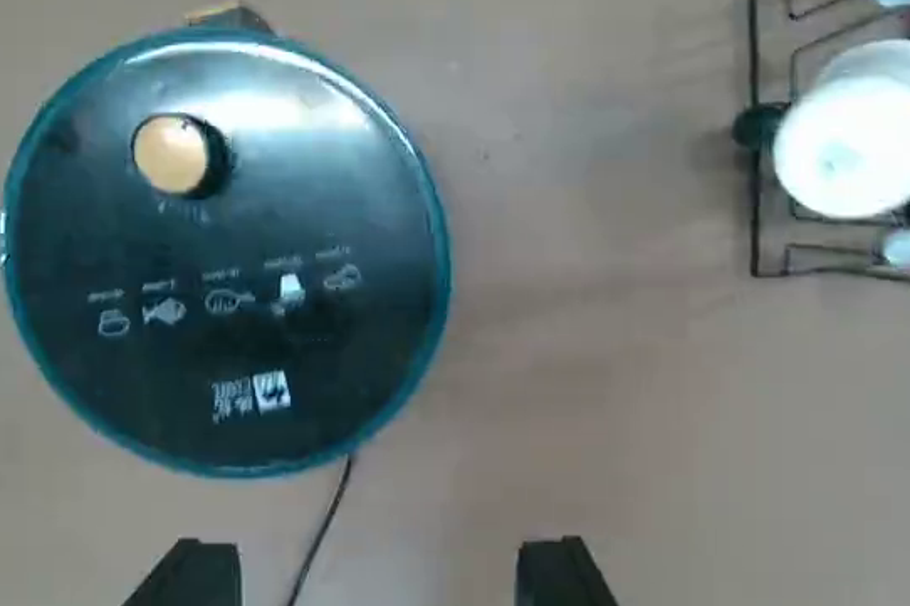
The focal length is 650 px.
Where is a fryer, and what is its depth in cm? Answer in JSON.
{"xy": [229, 255], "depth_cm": 29.7}
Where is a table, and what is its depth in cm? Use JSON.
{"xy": [638, 375], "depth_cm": 58.0}
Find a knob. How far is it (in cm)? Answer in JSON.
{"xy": [172, 155], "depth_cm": 26.8}
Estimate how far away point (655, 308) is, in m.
0.57
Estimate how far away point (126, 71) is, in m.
0.28
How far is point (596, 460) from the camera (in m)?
0.60
